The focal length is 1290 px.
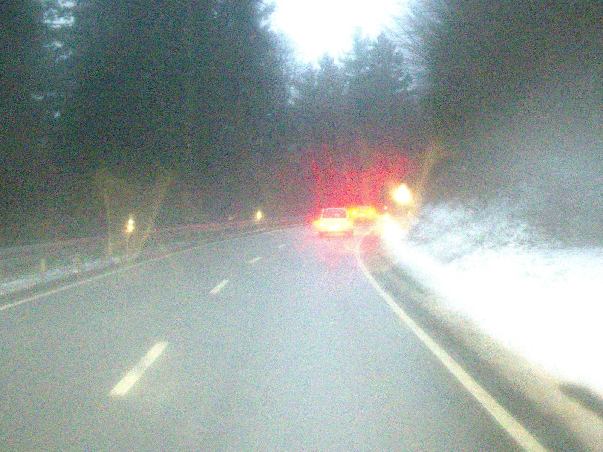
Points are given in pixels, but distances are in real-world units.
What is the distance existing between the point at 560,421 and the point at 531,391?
1471 millimetres

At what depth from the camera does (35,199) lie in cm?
4320

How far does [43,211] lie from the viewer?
43.1 m

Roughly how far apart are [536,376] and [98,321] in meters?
7.23

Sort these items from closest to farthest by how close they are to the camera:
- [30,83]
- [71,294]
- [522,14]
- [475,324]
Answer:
1. [475,324]
2. [71,294]
3. [522,14]
4. [30,83]

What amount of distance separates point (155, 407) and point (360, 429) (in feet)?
5.99

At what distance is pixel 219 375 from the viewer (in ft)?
38.3

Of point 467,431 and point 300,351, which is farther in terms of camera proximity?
point 300,351

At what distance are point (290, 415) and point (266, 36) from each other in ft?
177

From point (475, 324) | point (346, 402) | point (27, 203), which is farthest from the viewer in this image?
point (27, 203)

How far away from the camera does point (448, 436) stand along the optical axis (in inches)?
345

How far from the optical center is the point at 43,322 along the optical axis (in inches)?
654

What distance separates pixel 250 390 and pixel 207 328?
5.74m

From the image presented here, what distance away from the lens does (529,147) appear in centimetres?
3867

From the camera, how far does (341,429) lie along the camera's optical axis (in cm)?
905

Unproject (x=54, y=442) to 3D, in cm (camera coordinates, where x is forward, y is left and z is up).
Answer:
(838, 161, -140)

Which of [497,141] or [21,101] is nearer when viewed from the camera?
[21,101]

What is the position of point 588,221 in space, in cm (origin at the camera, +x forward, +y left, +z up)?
(2861, -635, 9)

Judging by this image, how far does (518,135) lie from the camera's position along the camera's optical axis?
43.2 m

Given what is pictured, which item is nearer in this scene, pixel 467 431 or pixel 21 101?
pixel 467 431

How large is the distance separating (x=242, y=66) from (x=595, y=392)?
5153 centimetres

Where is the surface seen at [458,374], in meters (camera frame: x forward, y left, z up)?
(11.97, -1.46, -1.37)

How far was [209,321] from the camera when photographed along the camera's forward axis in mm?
17278
